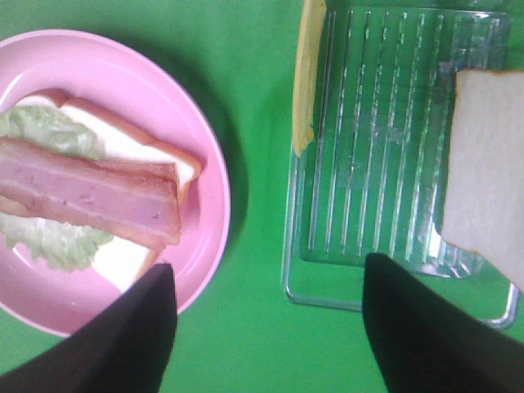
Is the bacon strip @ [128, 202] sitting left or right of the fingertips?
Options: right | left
left
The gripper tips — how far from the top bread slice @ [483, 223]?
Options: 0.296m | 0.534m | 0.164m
0.164m
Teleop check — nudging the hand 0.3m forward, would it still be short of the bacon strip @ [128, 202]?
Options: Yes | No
No
